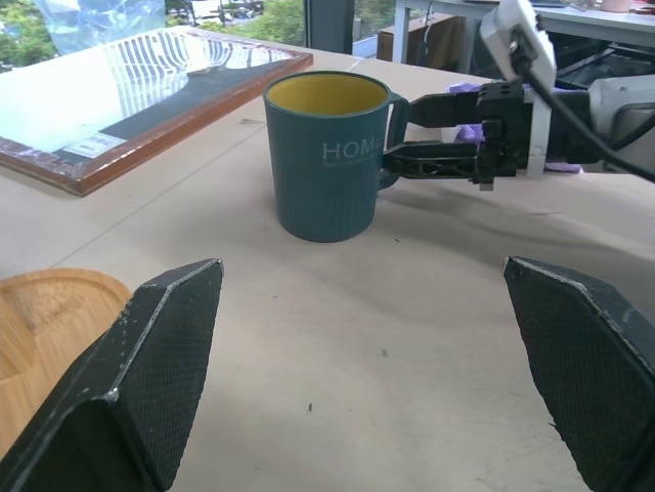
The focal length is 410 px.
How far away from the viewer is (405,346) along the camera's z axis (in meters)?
0.21

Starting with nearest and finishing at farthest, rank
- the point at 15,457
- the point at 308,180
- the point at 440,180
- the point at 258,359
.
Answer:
1. the point at 15,457
2. the point at 258,359
3. the point at 308,180
4. the point at 440,180

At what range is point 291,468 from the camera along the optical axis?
16.3 cm

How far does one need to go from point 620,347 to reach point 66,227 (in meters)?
0.33

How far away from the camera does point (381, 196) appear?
0.32 m

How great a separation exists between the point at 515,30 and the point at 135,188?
288mm

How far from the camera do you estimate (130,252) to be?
0.27m

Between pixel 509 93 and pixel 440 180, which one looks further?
pixel 440 180

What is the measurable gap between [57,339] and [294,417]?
11.8cm

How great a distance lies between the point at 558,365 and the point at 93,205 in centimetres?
32.9

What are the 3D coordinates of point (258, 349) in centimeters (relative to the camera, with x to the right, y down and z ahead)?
(-3.7, 5.2, 20.9)

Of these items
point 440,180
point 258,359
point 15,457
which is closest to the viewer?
point 15,457

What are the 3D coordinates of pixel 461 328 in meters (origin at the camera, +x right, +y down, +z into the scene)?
(0.071, 0.044, 0.220)

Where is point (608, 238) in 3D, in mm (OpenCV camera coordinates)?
(193, -6, 279)

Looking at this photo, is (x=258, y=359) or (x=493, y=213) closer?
(x=258, y=359)

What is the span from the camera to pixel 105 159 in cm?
33.7

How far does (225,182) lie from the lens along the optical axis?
1.109 feet

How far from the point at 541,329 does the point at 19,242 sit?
0.32 m

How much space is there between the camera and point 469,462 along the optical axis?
6.50 inches

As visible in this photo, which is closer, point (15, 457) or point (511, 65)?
point (15, 457)

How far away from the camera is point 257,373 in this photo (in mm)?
197

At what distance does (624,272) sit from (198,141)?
36.2 cm

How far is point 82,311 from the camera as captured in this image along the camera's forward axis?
0.671 ft
